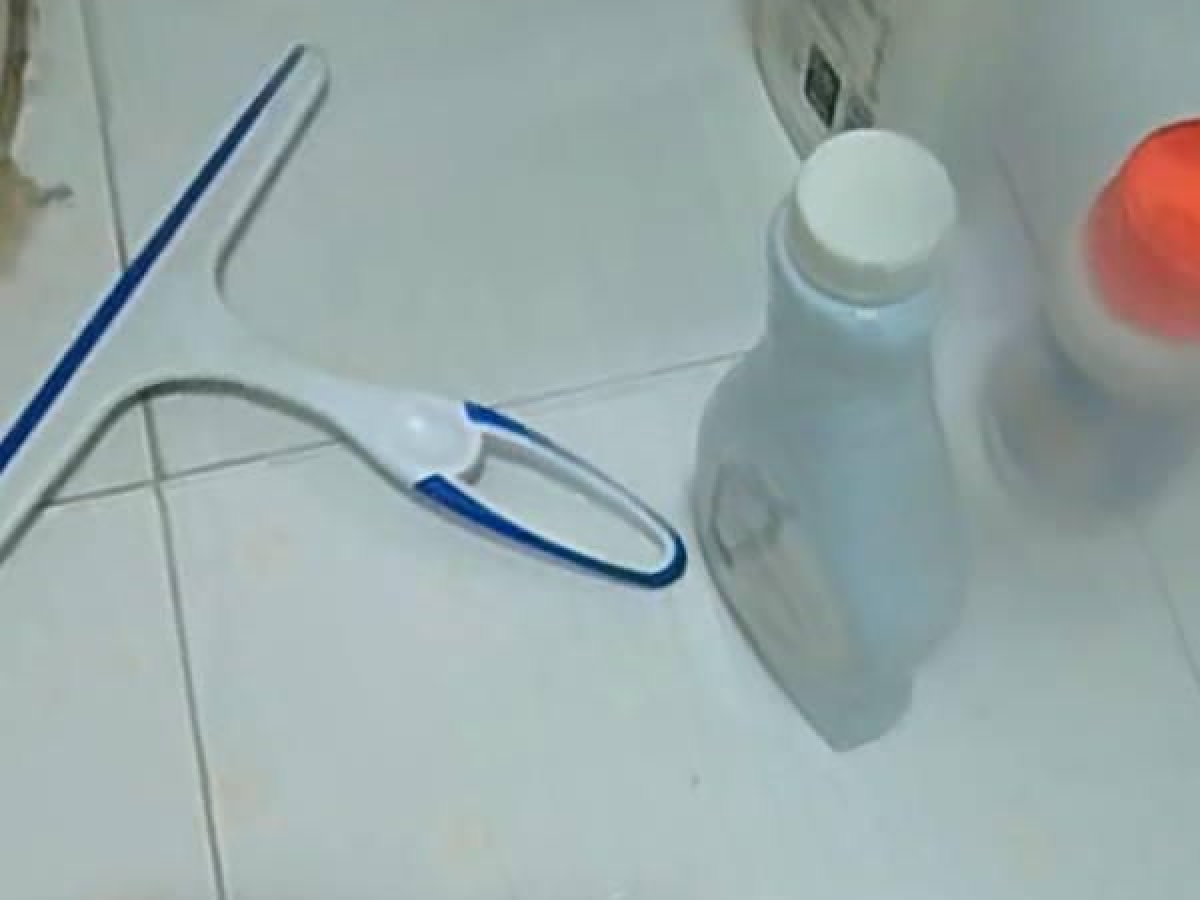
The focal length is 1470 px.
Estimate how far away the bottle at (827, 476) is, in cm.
36.4
